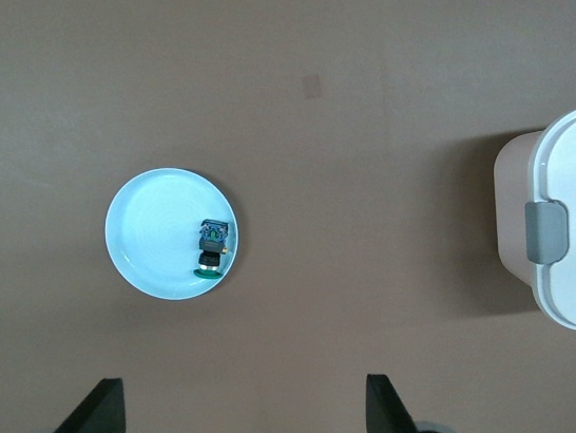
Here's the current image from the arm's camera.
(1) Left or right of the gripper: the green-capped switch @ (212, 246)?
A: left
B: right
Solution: A: left
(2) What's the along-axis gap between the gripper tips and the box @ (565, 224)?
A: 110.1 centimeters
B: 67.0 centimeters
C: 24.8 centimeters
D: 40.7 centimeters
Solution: C: 24.8 centimeters
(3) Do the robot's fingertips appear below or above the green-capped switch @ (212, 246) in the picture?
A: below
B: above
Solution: A: below
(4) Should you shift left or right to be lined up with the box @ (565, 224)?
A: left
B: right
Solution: B: right
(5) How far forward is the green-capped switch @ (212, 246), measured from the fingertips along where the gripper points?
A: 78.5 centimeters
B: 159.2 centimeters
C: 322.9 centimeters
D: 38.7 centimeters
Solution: D: 38.7 centimeters
